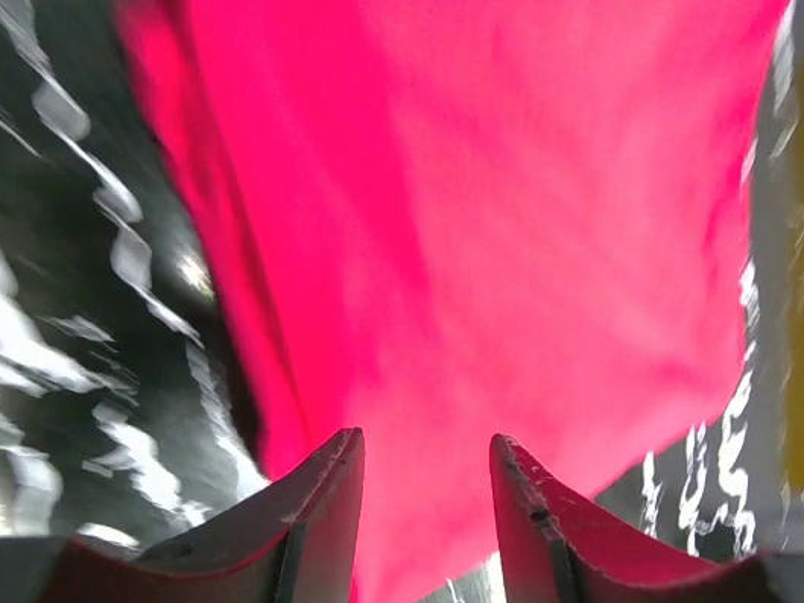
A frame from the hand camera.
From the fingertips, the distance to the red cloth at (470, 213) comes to 3.3 in.
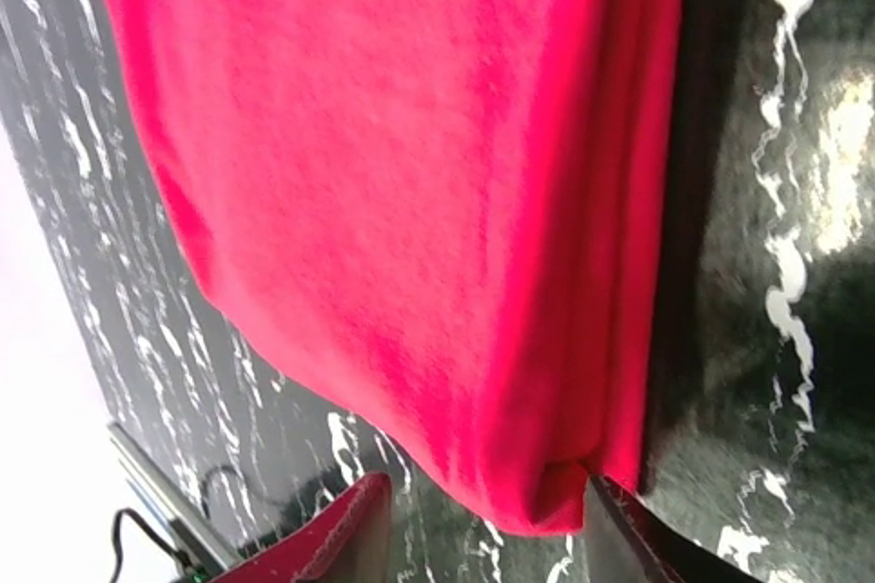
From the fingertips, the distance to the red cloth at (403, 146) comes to 3.0 in.
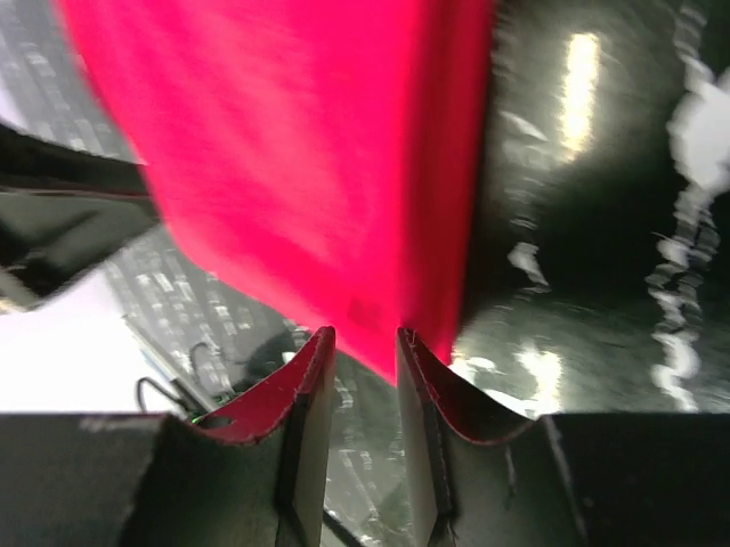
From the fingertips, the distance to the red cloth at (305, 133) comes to 2.6 in.
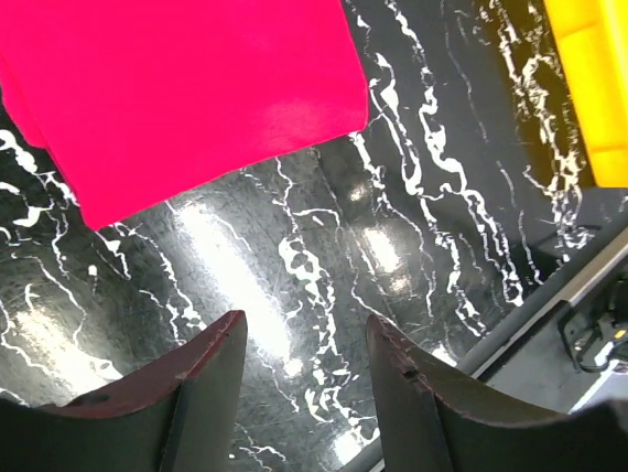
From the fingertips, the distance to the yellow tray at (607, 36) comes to 16.9 in.
